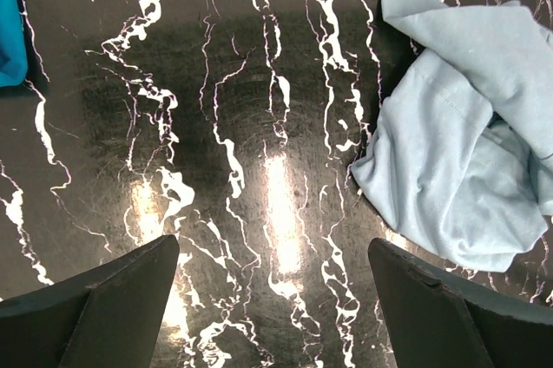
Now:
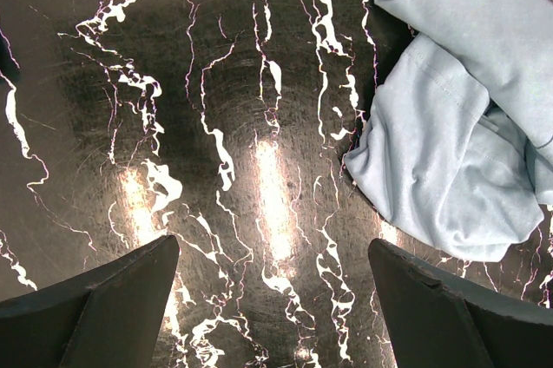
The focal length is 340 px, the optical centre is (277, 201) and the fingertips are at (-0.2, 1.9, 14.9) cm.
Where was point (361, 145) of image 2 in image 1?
[368, 154]
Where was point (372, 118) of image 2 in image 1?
[379, 129]
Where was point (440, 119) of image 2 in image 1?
[445, 130]
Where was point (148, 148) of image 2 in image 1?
[163, 156]
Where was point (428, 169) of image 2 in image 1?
[433, 178]
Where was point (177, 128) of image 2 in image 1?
[191, 138]
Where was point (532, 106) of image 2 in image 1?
[536, 119]
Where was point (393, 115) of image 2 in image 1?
[399, 125]
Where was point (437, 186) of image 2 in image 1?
[441, 194]
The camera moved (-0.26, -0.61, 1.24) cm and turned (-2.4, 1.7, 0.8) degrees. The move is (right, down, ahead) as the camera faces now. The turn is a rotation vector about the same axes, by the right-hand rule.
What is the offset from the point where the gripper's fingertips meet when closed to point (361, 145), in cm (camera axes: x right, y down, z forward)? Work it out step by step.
Same point in image 1: (368, 154)
Lens distortion: small
With the camera's turn undone = (368, 154) rotated by (2.4, -1.7, -0.8) degrees = (357, 139)
Parallax in y = 139 − 145 = -6 px, too small to triangulate
Estimated depth ≈ 30.8 cm
Right of the camera = (x − centre x) × depth / focal length = (361 − 277) × 30.8 / 340 = 7.6 cm
Down from the camera = (y − centre y) × depth / focal length = (145 − 201) × 30.8 / 340 = -5.1 cm
Offset = (right, down, depth) − fingertips = (7.6, -5.1, 30.8) − (-0.2, 1.9, 14.9) = (7.8, -7.0, 15.9) cm
If I closed now, would that point be between the fingertips? no
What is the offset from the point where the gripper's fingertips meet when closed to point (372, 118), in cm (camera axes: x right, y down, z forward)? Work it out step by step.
Same point in image 1: (379, 129)
Lens distortion: small
With the camera's turn undone = (379, 129) rotated by (2.4, -1.7, -0.8) degrees = (368, 113)
Parallax in y = 113 − 118 = -5 px, too small to triangulate
Estimated depth ≈ 30.0 cm
Right of the camera = (x − centre x) × depth / focal length = (372 − 277) × 30.0 / 340 = 8.4 cm
Down from the camera = (y − centre y) × depth / focal length = (118 − 201) × 30.0 / 340 = -7.3 cm
Offset = (right, down, depth) − fingertips = (8.4, -7.3, 30.0) − (-0.2, 1.9, 14.9) = (8.6, -9.2, 15.1) cm
If I closed now, would that point be between the fingertips? no
